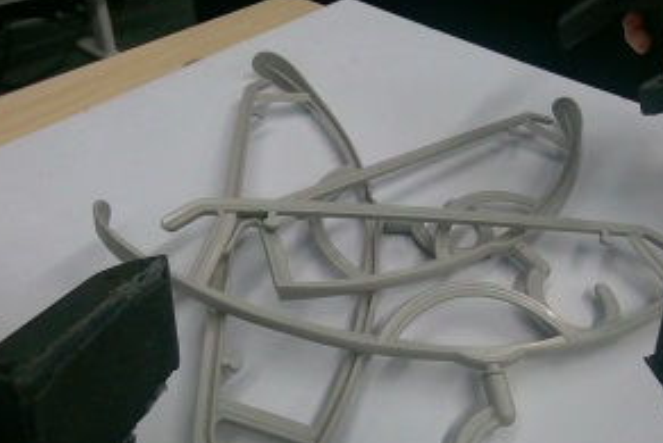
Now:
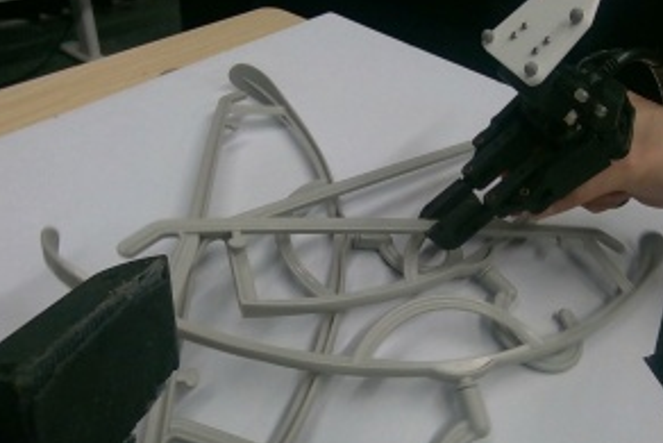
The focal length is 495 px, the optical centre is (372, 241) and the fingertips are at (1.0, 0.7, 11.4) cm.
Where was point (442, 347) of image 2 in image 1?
[472, 332]
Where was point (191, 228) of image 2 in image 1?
[229, 206]
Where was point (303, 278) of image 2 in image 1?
[335, 259]
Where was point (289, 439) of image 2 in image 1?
[334, 420]
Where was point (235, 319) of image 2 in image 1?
[273, 299]
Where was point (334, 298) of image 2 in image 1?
[367, 279]
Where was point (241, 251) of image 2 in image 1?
[275, 231]
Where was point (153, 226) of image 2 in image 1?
[193, 203]
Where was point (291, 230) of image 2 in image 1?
[323, 213]
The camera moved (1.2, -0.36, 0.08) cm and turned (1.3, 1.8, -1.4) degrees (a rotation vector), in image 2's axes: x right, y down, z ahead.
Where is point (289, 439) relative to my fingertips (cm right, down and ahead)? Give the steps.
Match in image 1: (334, 420)
Lens distortion: small
Corrected for the turn = (334, 420) rotated by (-1.3, -1.8, 1.4) degrees = (313, 432)
Shift in x = 313 - 289 = 24 px
Pixels from centre = 313 - 372 = -59 px
Depth = (focal length * move right - pixels from centre * move ahead) / shift = (495 * 1.2 - (-59) * 0.08) / 24 = (594 - (-4.72)) / 24 = 598.72 / 24 = 24.9 cm
Right of the camera = (x - centre x) * depth / focal length = (289 - 372) * 24.9 / 495 = -4.2 cm
Down from the camera = (y - centre y) * depth / focal length = (439 - 241) * 24.9 / 495 = 10.0 cm
From the fingertips = (right, down, depth) - fingertips = (-4.2, 10.0, 24.9) - (1.0, 0.7, 11.4) = (-5.2, 9.3, 13.5) cm
Is that point where the fingertips would close? no
